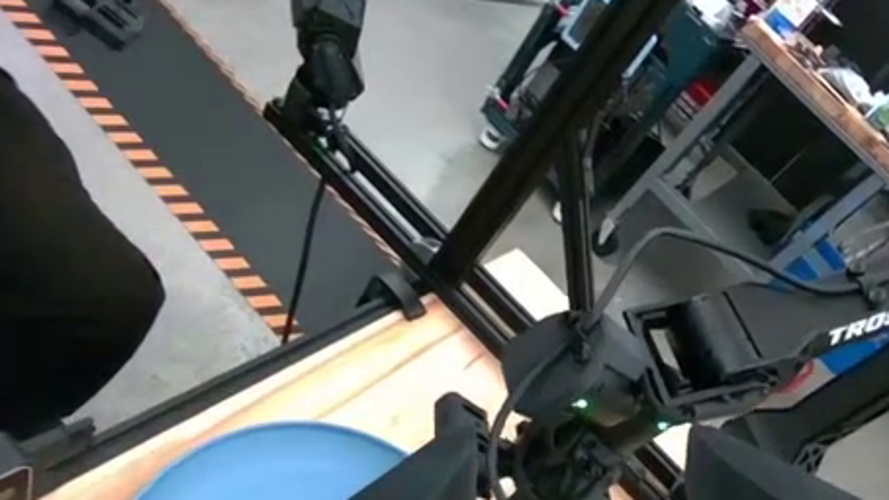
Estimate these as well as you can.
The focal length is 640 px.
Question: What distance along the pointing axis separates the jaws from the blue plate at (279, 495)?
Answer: The remaining forward travel before the fingers are even with the blue plate at (279, 495) is 28.6 cm.

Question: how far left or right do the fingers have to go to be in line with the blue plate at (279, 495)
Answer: The side offset from the fingertips to the blue plate at (279, 495) works out to 18.6 cm left.

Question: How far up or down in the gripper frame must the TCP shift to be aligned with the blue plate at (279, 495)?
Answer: For the arm to point straight at the blue plate at (279, 495), its up/down shift in the gripper's own frame is 20.7 cm down.

